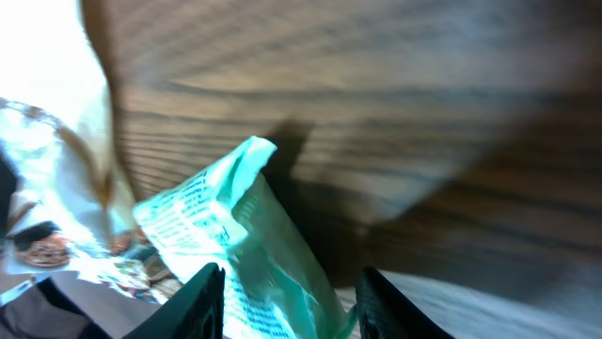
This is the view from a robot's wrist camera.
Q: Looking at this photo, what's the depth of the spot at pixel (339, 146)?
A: 8.9 centimeters.
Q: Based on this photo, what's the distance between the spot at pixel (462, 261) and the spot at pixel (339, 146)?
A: 4.6 centimeters.
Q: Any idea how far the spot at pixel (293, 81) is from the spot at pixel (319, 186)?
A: 3.4 centimeters.
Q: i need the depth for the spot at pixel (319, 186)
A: 10.0 centimeters.
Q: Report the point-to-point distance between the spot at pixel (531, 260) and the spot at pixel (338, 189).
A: 5.1 centimeters.
